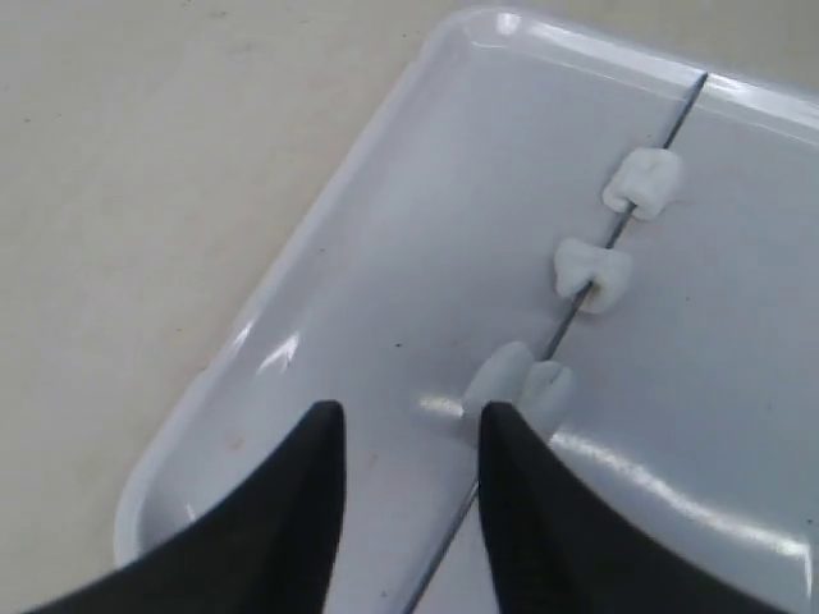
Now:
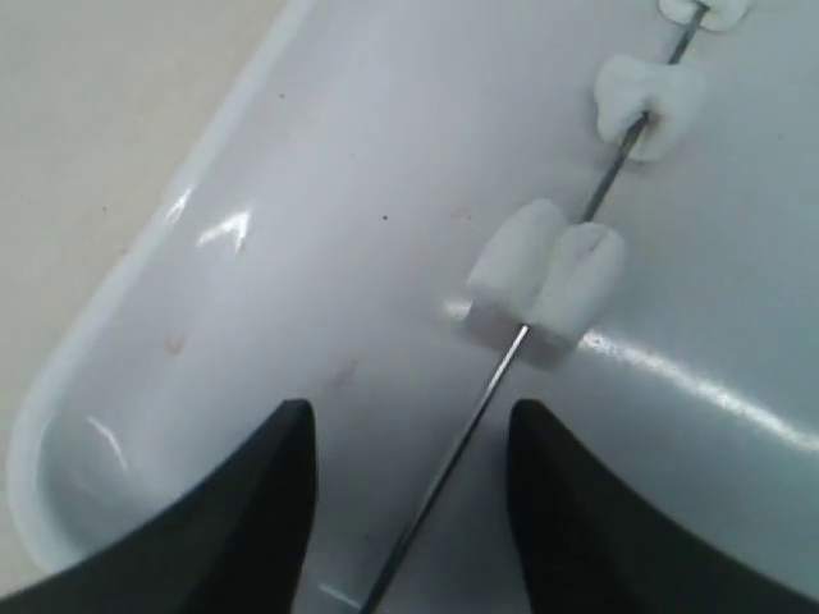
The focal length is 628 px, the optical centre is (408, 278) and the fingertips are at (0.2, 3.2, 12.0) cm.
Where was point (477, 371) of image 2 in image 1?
[468, 465]
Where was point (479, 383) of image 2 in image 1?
[470, 476]
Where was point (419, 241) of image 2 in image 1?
[425, 368]
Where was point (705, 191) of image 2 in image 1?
[633, 340]
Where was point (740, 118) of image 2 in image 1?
[658, 288]
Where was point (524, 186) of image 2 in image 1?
[503, 325]
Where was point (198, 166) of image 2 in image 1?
[260, 302]
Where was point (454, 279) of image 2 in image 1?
[452, 399]
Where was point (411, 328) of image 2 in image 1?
[420, 435]
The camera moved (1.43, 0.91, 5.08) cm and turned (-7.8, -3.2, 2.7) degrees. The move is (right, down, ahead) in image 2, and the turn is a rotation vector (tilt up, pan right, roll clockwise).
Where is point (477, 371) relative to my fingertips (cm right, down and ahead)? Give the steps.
Match in image 1: (468, 465)
Lens distortion: small
With the camera's turn undone = (468, 465) rotated by (7.8, 3.2, -2.7) degrees = (508, 372)
Shift in x = 508 - 477 = 31 px
Pixels from centre = 508 - 408 = 100 px
Depth = (focal length * move right - pixels from centre * move ahead) / shift = (628 * 1.43 - 100 * 5.08) / 31 = (898.04 - 508) / 31 = 390.04 / 31 = 12.6 cm
Right of the camera = (x - centre x) * depth / focal length = (477 - 408) * 12.6 / 628 = 1.4 cm
Down from the camera = (y - centre y) * depth / focal length = (371 - 278) * 12.6 / 628 = 1.9 cm
From the fingertips = (right, down, depth) - fingertips = (1.4, 1.9, 12.6) - (0.2, 3.2, 12.0) = (1.2, -1.3, 0.6) cm
Between the fingers? maybe
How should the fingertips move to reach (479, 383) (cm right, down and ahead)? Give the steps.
Match in image 1: (470, 476)
Lens distortion: small
With the camera's turn undone = (470, 476) rotated by (7.8, 3.2, -2.7) degrees = (510, 383)
Shift in x = 510 - 479 = 31 px
Pixels from centre = 510 - 408 = 102 px
Depth = (focal length * move right - pixels from centre * move ahead) / shift = (628 * 1.43 - 102 * 5.08) / 31 = (898.04 - 518.16) / 31 = 379.88 / 31 = 12.3 cm
Right of the camera = (x - centre x) * depth / focal length = (479 - 408) * 12.3 / 628 = 1.4 cm
Down from the camera = (y - centre y) * depth / focal length = (383 - 278) * 12.3 / 628 = 2.1 cm
From the fingertips = (right, down, depth) - fingertips = (1.4, 2.1, 12.3) - (0.2, 3.2, 12.0) = (1.2, -1.1, 0.3) cm
Between the fingers? maybe
